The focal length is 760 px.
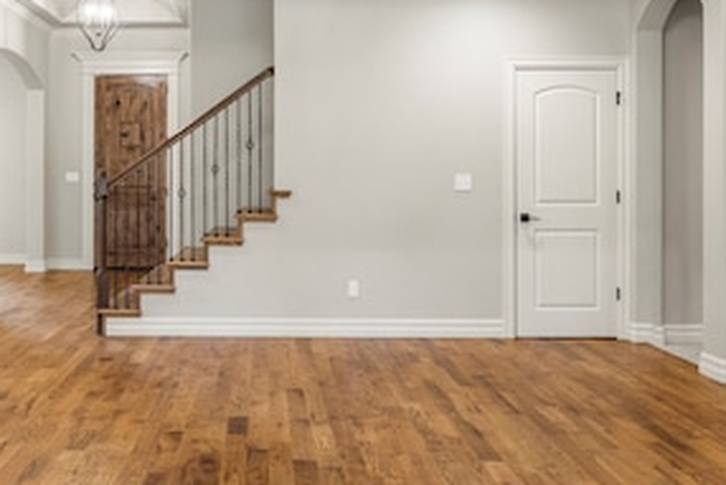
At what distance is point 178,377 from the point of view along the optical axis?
15.4 ft

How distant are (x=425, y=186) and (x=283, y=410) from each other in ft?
7.69

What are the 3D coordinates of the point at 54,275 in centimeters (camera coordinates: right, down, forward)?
(-372, 39, 884)

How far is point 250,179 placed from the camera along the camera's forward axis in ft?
21.4

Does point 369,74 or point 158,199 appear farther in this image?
point 158,199

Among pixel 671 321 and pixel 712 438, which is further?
pixel 671 321

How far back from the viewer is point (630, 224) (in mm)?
5998

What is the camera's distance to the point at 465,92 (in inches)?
229

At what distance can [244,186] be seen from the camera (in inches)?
258

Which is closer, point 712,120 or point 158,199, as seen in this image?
point 712,120

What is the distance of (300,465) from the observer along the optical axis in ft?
11.0

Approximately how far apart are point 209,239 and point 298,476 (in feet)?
9.22

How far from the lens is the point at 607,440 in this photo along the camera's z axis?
12.7 ft

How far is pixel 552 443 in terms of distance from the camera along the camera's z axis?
3.80 metres

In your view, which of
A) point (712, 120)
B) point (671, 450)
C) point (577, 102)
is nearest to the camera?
point (671, 450)

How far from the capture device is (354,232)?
5.83 m

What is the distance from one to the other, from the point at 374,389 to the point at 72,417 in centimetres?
169

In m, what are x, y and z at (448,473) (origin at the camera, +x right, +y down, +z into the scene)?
(0.33, 0.94, 3.37)

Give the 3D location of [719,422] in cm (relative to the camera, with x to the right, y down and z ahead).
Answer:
(177, 88, 423)

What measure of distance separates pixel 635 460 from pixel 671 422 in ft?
2.24

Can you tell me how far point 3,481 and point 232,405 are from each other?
1339 mm

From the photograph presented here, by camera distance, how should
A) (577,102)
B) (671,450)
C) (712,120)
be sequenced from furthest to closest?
1. (577,102)
2. (712,120)
3. (671,450)

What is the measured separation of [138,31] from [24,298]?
3632 mm
